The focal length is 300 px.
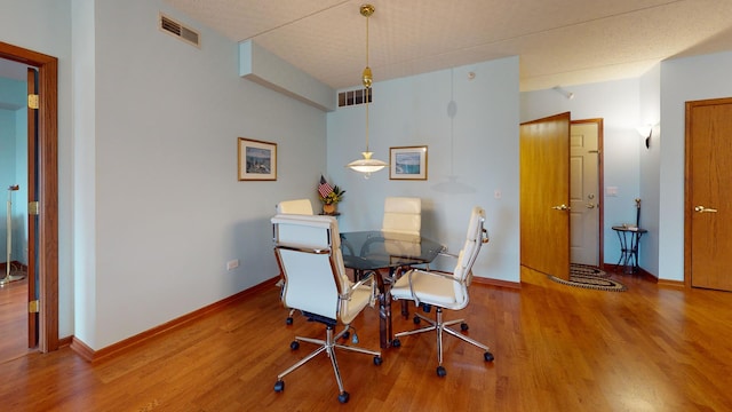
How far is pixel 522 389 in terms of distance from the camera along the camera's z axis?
1.84m

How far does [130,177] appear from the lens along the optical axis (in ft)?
7.71

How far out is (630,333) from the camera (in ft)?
8.26

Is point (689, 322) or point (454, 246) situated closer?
point (689, 322)

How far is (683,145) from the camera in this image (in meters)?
3.59

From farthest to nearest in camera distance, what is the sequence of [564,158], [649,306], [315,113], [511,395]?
[315,113], [564,158], [649,306], [511,395]

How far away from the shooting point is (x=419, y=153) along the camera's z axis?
421cm

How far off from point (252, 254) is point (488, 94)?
3.55 meters

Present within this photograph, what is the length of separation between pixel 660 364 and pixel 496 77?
3205mm

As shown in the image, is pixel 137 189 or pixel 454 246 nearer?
pixel 137 189

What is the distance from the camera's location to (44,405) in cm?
171

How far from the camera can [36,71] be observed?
7.25ft

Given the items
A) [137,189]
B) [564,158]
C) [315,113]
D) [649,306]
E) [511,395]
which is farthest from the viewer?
[315,113]

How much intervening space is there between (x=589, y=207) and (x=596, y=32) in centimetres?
263

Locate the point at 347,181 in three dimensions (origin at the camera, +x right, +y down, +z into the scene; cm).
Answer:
(-31, -40, 479)

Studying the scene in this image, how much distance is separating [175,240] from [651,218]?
5.69 metres

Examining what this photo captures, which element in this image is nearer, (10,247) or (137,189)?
(137,189)

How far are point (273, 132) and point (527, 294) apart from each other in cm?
371

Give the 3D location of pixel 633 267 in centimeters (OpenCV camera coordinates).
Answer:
(383, 88, 423)

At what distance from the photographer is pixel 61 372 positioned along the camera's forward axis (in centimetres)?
202

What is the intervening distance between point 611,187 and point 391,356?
437 cm

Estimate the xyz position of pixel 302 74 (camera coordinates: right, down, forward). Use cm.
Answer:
(-87, -179, 404)

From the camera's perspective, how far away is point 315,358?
2211 mm
